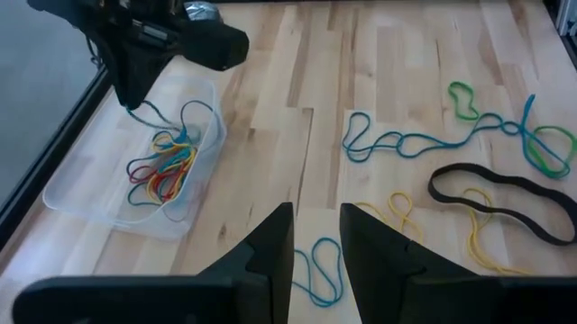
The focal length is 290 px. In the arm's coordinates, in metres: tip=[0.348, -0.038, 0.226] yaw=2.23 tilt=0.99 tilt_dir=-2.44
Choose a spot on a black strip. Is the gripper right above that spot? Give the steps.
Black strip: pixel (517, 181)
Going straight down, the gripper lands at: (315, 316)
Offset right in the image ≈ 0.234 m
Offset up in the image ≈ 0.130 m
Image right, in the arm's axes = (cos(yaw), sin(yaw)) = (cos(2.23), sin(2.23)) = (-0.612, 0.790)
Image up, in the arm's axes = (-sin(yaw), cos(yaw)) = (-0.790, -0.612)
Move = offset right × image right + offset up × image up = 0.234 × (-0.612, 0.790) + 0.130 × (-0.790, -0.612) = (-0.246, 0.105) m
Goal = tip + move = (0.348, -0.038) + (-0.246, 0.105) = (0.102, 0.067) m
Distance to move = √((-0.246)² + 0.105²) = 0.267 m
Lined up (within 0.02 m)? 0.267 ≥ 0.02, so no
